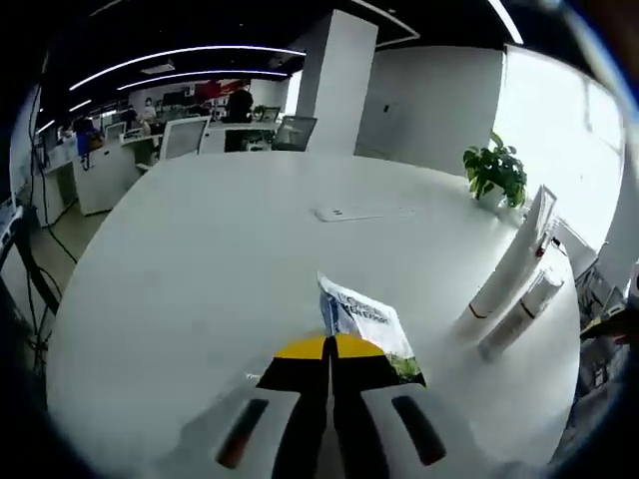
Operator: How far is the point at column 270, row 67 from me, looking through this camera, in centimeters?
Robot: about 358.3 centimeters
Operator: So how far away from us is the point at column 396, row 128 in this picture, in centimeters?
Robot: about 269.8 centimeters
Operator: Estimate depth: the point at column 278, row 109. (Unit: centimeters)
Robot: about 297.3 centimeters
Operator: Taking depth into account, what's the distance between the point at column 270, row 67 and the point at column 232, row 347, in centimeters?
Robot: about 550.0 centimeters
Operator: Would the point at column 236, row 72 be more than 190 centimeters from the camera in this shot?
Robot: yes
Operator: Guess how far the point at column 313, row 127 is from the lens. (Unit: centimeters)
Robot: about 176.2 centimeters
